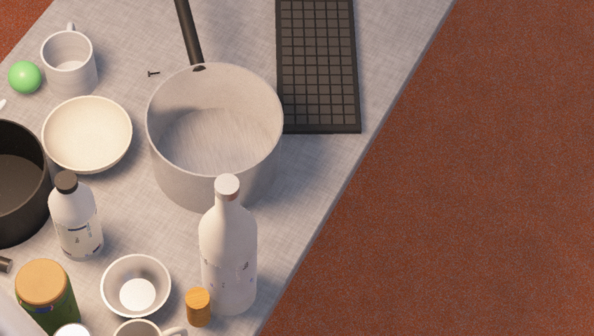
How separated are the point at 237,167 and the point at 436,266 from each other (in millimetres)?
909

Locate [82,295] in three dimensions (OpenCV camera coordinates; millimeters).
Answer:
(-304, 180, 1592)

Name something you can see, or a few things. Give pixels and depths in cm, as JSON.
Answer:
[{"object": "bowl", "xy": [135, 285], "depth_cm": 159.8}, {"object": "mug", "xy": [69, 57], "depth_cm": 179.1}]

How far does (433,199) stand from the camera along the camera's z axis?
8.475 feet

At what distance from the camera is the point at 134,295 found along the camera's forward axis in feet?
5.22

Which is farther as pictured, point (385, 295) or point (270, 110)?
point (385, 295)

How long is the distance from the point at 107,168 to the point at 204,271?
262 millimetres

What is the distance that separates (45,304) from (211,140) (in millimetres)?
412

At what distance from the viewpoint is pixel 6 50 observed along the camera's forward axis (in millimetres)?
2758

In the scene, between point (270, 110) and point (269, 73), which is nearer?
point (270, 110)

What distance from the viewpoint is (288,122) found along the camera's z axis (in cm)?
174.0

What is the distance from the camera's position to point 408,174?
2.62 meters

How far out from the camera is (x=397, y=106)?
2716 millimetres

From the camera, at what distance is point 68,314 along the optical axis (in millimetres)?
1494

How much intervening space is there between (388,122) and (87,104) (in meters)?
1.11

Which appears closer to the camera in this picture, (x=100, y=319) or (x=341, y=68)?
(x=100, y=319)

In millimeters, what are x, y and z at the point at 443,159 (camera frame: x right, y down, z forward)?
(345, -19, 2641)

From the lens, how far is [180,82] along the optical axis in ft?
5.51
